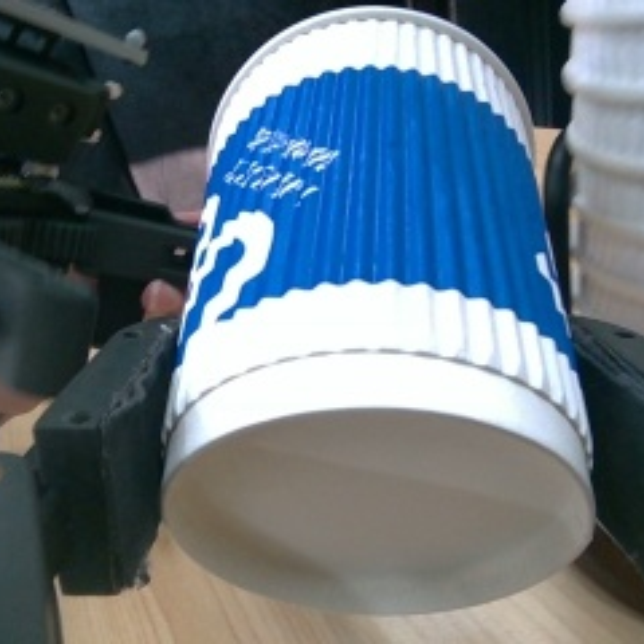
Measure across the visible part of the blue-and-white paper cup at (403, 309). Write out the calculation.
True size ≈ 5.3 cm
Opposite edges: (186, 309), (562, 309)
Apparent size = 562 - 186 = 376 px
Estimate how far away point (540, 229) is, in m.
0.089
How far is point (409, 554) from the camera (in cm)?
8.3
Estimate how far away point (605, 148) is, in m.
0.128
